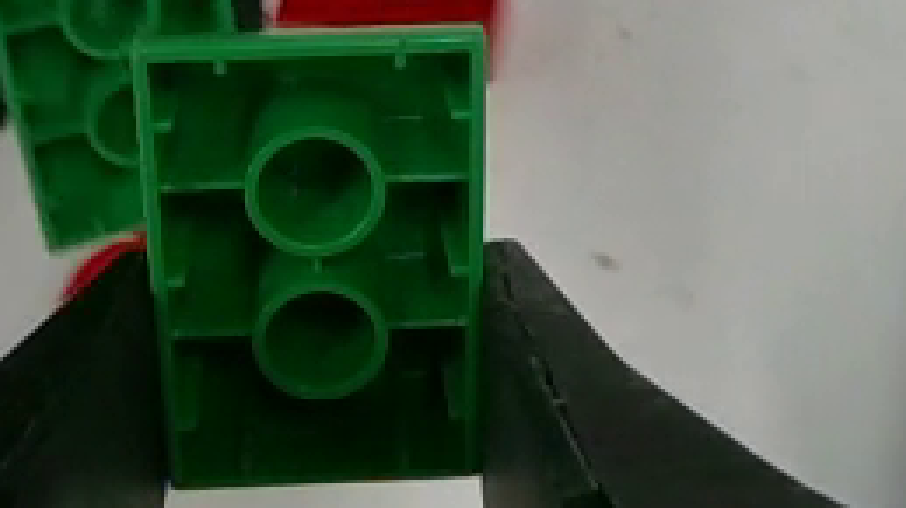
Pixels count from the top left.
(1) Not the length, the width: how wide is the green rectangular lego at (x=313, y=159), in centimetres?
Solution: Approximately 3.2 cm
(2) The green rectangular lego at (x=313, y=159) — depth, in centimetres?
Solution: Approximately 13.8 cm
